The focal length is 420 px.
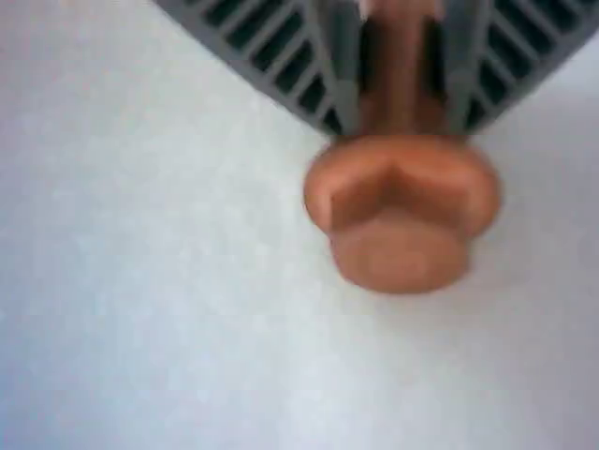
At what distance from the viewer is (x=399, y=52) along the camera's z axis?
0.08 meters

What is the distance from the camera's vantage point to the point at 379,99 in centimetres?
7.7

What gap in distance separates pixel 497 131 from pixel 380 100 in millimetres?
38

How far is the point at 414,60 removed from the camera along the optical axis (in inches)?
3.00

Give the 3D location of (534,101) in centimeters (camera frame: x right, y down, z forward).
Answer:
(5.4, -2.6, 9.4)

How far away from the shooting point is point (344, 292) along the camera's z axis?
0.13m

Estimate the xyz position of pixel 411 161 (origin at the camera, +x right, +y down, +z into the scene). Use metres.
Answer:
(0.021, -0.010, 0.072)

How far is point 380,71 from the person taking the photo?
0.08 metres

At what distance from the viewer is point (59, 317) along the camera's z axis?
13.4cm

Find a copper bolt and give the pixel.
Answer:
(402, 206)

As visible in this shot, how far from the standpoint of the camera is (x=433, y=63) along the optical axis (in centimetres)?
7.7

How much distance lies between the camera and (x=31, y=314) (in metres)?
0.13
